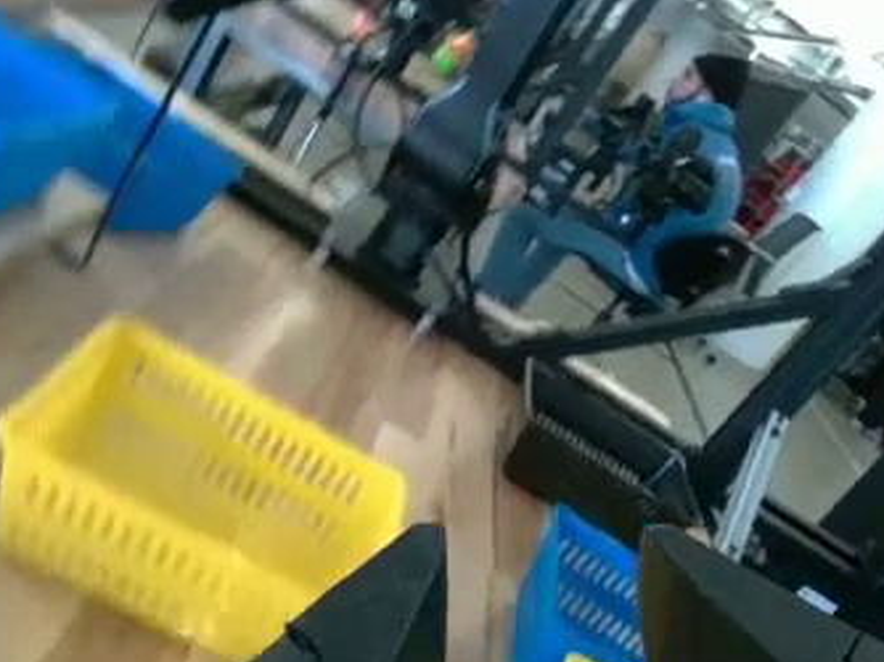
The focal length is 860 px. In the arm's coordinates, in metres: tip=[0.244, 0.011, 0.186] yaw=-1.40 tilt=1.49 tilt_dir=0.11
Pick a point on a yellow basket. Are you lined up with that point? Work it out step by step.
Yellow basket: pixel (194, 552)
Where the gripper would land, going straight down: below the image
Offset right in the image ≈ -0.035 m
Offset up in the image ≈ 0.162 m
Image right, in the arm's axes = (cos(yaw), sin(yaw)) = (cos(-1.40), sin(-1.40)) = (0.170, -0.985)
Image up, in the arm's axes = (-sin(yaw), cos(yaw)) = (0.985, 0.170)
Move = offset right × image right + offset up × image up = -0.035 × (0.170, -0.985) + 0.162 × (0.985, 0.170) = (0.154, 0.062) m
Goal = tip + move = (0.244, 0.011) + (0.154, 0.062) = (0.398, 0.073) m
Length of the move = √(0.154² + 0.062²) = 0.166 m
Lined up (within 0.02 m)? 0.166 ≥ 0.02, so no
